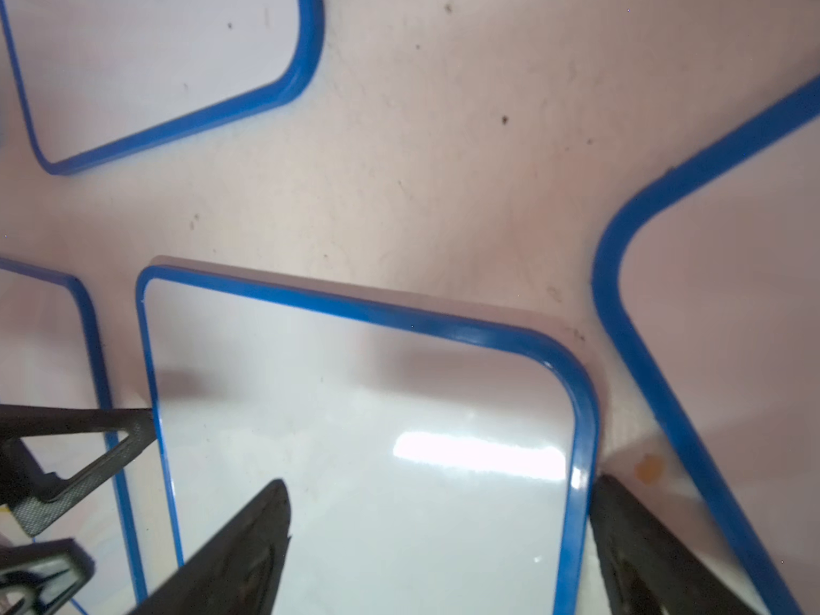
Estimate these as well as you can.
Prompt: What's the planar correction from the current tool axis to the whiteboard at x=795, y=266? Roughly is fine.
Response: 7 cm to the right / 6 cm up

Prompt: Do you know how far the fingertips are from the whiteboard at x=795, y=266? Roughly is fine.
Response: 9 cm

